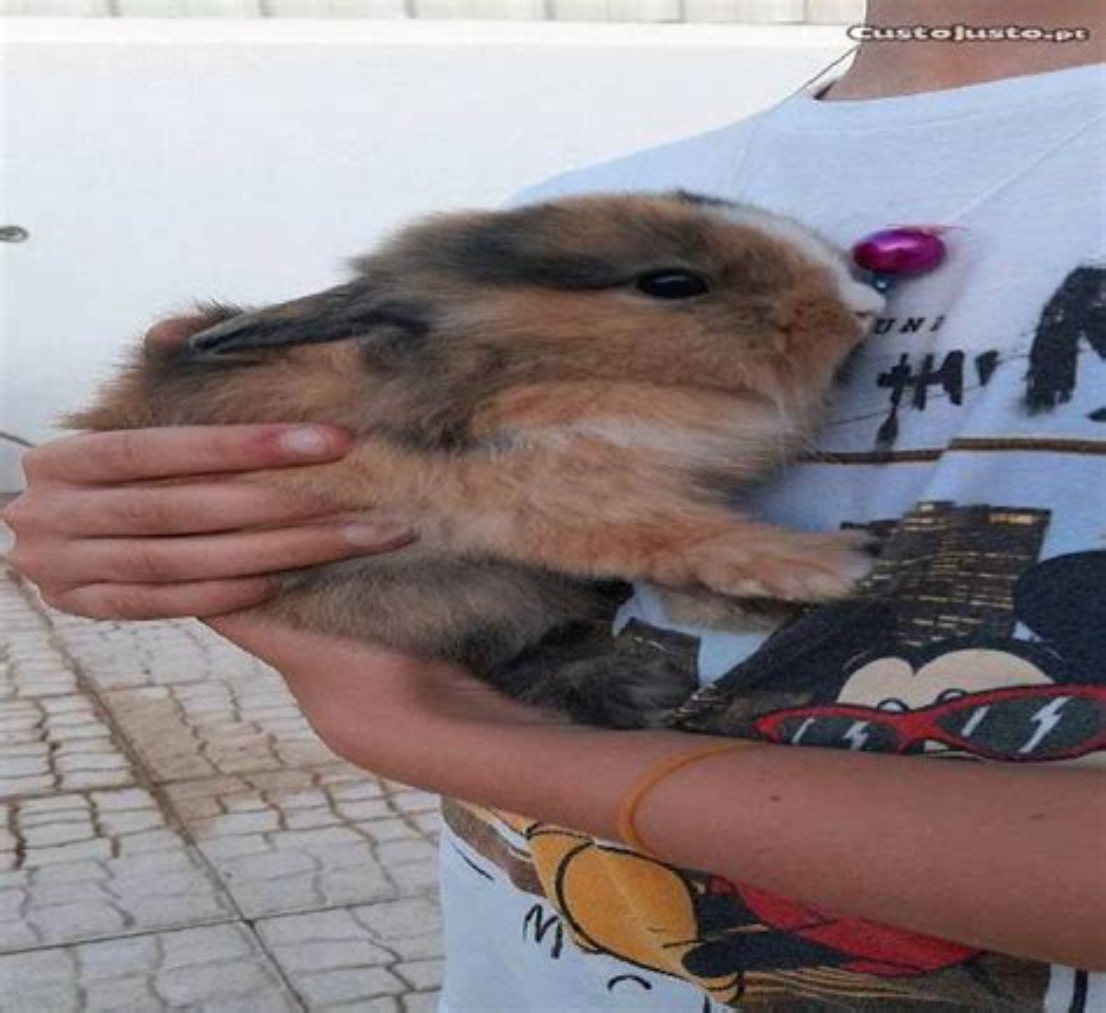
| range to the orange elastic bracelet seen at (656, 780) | 103.6 cm |
